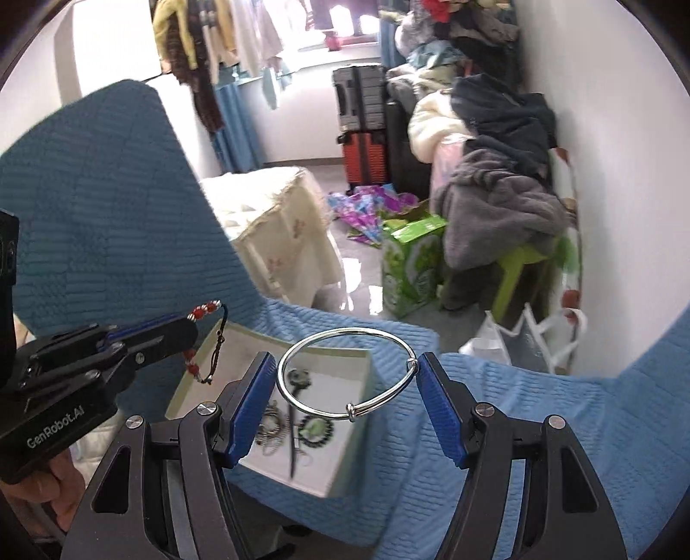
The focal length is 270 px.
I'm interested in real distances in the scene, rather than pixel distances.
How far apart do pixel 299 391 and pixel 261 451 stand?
0.377 feet

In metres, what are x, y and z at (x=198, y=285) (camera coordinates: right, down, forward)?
(-0.234, -0.003, 0.387)

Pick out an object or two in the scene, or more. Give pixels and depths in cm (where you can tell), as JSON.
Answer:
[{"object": "cream-covered table", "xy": [272, 224], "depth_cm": 60.6}, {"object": "chain", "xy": [271, 430]}, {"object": "silver bangle", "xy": [345, 375]}, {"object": "blue quilted cover", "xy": [545, 393], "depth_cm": 31.1}, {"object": "clothes-piled green stool", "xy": [518, 263], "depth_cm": 52.7}, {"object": "green carton", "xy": [410, 263], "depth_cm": 77.0}]

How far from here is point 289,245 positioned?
2.260ft

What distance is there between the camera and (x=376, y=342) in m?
0.433

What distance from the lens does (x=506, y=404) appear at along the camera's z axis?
1.042ft

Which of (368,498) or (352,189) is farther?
(352,189)

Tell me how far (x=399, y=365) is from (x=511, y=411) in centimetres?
19.7

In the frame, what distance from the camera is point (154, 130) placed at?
0.257m

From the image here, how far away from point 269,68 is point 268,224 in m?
1.143

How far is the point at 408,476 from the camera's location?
275 millimetres

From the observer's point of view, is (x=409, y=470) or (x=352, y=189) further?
(x=352, y=189)

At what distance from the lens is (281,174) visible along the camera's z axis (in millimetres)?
688

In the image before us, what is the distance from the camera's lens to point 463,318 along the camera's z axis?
0.894 m

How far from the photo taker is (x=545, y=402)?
0.303m

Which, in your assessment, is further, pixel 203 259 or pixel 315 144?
pixel 315 144

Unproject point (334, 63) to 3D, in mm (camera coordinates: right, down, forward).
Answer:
(-58, -1658, 1435)

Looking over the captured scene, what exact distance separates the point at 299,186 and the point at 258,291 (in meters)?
0.341
